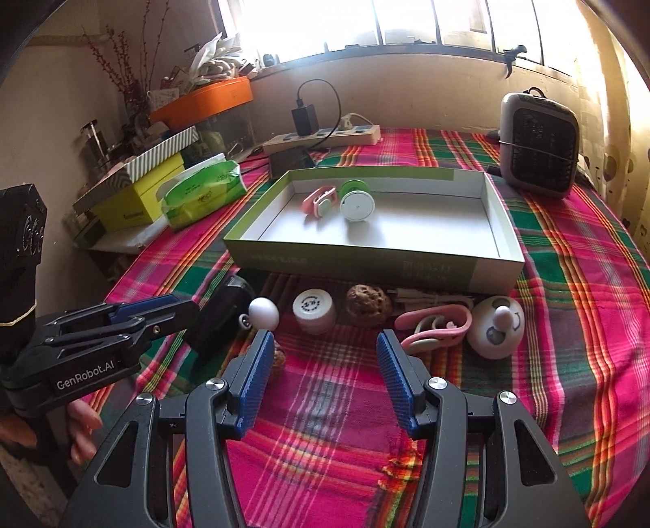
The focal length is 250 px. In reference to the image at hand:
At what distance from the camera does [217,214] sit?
0.339 m

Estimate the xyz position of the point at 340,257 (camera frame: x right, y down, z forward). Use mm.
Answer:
(12, -11, 175)

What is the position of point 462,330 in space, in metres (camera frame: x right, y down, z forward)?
(0.082, 0.033, 0.127)

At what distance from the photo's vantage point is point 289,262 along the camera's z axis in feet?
0.660

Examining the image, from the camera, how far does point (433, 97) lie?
44.0cm

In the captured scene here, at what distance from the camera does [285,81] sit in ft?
1.687

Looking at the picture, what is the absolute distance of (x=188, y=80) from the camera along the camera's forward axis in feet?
1.270

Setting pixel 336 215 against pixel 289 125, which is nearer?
pixel 336 215

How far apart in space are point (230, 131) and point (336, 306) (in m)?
0.588

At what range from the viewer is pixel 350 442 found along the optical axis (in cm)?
11.2

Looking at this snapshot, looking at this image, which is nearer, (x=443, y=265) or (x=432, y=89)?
(x=443, y=265)

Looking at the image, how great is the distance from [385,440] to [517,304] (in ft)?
0.382

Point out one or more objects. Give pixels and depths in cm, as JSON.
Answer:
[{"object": "pink clip", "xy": [319, 200], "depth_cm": 26.0}, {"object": "open white-lined box", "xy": [366, 264], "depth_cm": 17.1}, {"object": "black case", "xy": [222, 317], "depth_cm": 16.8}, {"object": "white round gadget", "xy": [497, 326], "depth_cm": 12.0}, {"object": "green-and-white knob", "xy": [356, 202], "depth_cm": 23.3}, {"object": "white jar", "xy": [313, 311], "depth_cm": 15.9}]

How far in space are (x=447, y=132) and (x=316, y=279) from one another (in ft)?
1.625

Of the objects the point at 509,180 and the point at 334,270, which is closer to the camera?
the point at 334,270

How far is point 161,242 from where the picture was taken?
325 millimetres

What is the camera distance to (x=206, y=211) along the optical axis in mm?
335
